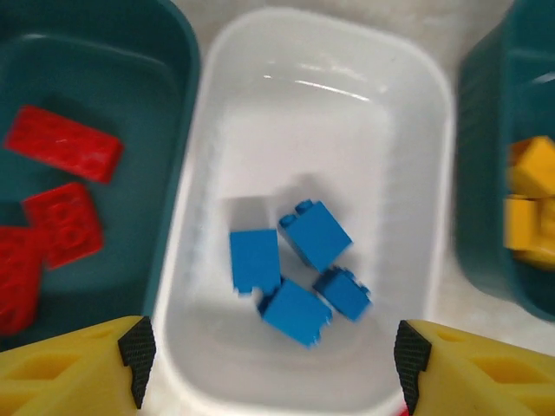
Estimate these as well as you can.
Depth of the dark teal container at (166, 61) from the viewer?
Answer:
Around 25 cm.
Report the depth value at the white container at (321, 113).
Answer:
That's 28 cm.
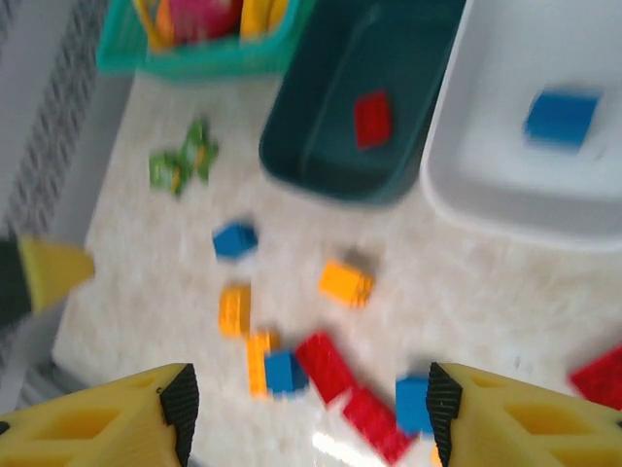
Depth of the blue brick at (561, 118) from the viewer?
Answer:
Around 29 cm.
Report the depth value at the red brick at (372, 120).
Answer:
That's 38 cm.
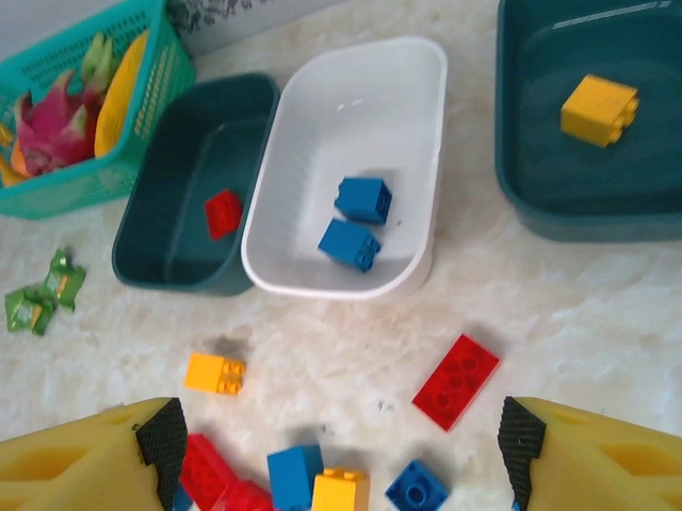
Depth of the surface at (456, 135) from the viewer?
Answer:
Around 39 cm.
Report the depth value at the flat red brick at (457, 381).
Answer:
That's 30 cm.
